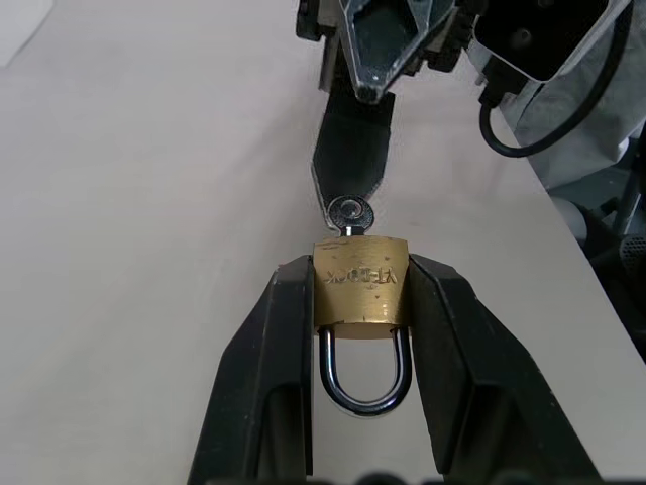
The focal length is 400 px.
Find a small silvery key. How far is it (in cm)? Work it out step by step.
Position in the image: (351, 213)
Opposite edges: (327, 214), (373, 214)
Apparent size = 373 − 327 = 46 px
True size ≈ 1.2 cm
Distance = focal length × true size / apparent size = 400 × 1.2 / 46 = 10.4 cm
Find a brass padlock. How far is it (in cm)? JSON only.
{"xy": [361, 288], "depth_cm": 8.7}
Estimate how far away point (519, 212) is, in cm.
24.2
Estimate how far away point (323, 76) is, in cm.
13.9
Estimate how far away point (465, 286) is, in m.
0.08
